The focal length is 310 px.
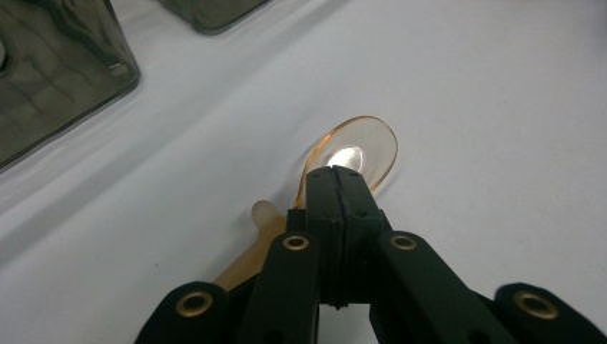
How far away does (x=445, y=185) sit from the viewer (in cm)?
13.0

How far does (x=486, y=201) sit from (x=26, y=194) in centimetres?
17.4

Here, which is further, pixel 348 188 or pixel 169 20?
pixel 169 20

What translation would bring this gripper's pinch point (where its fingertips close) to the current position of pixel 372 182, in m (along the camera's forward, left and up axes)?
(0.013, -0.019, 0.003)

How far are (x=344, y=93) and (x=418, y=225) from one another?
6.8 cm

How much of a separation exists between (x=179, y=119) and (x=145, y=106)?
1.6 centimetres

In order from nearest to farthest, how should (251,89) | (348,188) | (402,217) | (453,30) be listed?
(348,188) < (402,217) < (251,89) < (453,30)

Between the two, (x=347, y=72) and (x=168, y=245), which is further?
(x=347, y=72)

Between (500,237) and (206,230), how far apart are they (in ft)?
0.369

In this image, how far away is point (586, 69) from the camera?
0.574 feet

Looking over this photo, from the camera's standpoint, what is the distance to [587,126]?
15.5cm

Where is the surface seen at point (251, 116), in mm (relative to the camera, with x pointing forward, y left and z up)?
(134, 23, 24)

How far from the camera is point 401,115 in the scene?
144 millimetres

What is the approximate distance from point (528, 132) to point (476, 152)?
0.034 meters

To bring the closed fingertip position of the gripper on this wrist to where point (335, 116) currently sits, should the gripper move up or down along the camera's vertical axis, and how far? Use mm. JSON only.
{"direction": "up", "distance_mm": 32}

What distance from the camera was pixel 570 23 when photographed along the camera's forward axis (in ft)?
0.637

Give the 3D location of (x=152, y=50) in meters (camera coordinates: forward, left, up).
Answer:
(0.145, 0.071, 0.057)

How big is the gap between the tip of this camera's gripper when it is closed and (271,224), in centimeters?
2.4

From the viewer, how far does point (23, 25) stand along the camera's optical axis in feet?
0.289

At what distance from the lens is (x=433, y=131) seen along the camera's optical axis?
142 mm

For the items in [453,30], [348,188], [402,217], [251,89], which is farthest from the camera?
[453,30]

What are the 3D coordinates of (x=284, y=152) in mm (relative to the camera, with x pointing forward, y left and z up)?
(128, 8, 8)

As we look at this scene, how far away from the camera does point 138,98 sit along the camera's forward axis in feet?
0.434

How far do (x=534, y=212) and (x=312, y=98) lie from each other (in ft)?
0.349

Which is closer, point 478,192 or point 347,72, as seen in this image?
point 478,192

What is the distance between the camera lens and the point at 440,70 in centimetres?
16.1

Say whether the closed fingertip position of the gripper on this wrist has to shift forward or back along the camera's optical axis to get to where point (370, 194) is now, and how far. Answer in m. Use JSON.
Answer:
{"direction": "back", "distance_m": 0.027}
